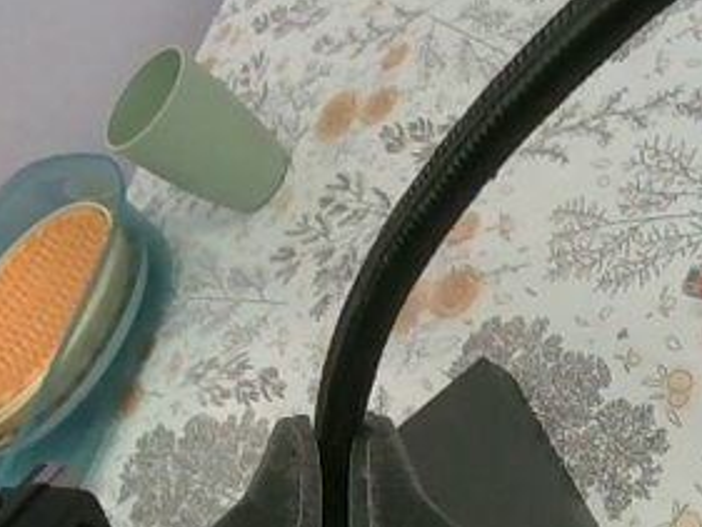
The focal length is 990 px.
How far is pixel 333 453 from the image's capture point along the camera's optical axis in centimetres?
12.5

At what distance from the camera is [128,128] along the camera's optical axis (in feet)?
2.129

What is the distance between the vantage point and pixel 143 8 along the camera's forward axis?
893 millimetres

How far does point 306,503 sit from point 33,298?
0.693 meters

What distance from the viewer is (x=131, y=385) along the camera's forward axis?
26.88 inches

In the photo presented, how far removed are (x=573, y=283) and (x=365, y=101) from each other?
243 millimetres

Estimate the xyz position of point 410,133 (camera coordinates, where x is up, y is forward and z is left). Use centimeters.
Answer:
(7.8, 60.0, -3.6)

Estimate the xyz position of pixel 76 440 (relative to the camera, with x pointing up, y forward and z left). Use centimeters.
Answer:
(-12.3, 67.4, 19.0)

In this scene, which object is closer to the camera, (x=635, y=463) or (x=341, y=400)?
(x=341, y=400)

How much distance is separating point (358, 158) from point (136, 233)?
0.179 meters

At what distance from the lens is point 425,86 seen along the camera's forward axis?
2.008 feet

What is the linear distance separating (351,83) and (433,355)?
0.246m

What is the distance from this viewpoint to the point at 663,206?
1.459 feet

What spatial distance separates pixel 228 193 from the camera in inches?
26.08

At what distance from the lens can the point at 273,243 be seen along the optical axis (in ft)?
2.116

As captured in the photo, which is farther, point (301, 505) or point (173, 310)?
point (173, 310)

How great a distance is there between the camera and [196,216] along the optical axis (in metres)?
0.735

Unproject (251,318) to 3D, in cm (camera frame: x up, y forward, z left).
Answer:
(-3.5, 62.4, 6.4)

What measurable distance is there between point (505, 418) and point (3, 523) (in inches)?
9.82

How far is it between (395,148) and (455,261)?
11.2 centimetres

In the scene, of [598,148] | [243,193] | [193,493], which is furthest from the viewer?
[243,193]

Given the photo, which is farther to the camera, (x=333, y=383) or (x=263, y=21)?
(x=263, y=21)

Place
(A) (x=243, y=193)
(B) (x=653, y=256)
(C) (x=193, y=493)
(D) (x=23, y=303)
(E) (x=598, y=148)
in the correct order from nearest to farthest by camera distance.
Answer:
1. (B) (x=653, y=256)
2. (E) (x=598, y=148)
3. (C) (x=193, y=493)
4. (A) (x=243, y=193)
5. (D) (x=23, y=303)
